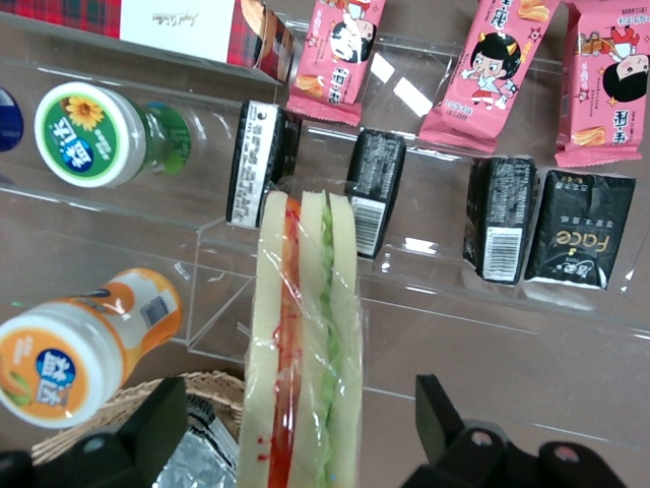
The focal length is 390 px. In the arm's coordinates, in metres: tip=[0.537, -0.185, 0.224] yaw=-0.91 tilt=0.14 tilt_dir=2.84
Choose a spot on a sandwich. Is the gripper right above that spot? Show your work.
Sandwich: at (306, 346)
Spot straight below the gripper: (309, 363)
Offset right in the picture: about -0.002 m
Offset up in the picture: about 0.005 m
Picture right, in the arm's axes = (cos(yaw), sin(yaw)) = (cos(-0.91), sin(-0.91)) = (0.614, -0.790)
Picture up, in the arm's axes = (-sin(yaw), cos(yaw)) = (0.790, 0.614)
Move = offset right * picture right + offset up * picture up = -0.002 * (0.614, -0.790) + 0.005 * (0.790, 0.614) = (0.003, 0.005) m
Goal = tip + move = (0.537, -0.185) + (0.003, 0.005) = (0.540, -0.180) m
Distance to move = sqrt(0.003^2 + 0.005^2) = 0.006 m
Lined up (within 0.02 m)? 0.006 < 0.02, so yes
